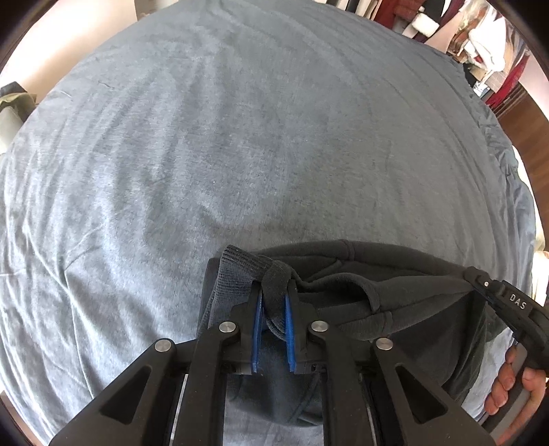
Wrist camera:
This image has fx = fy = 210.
How far away from the viewer does the surface at (116,190) sit?
Answer: 6.9 inches
What distance is the surface at (257,242) from the camera at?
Answer: 7.2 inches
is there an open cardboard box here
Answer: No
I want to know how far the blue-grey bed cover at pixel (240,137) is from the camera.
Answer: 8.2 inches
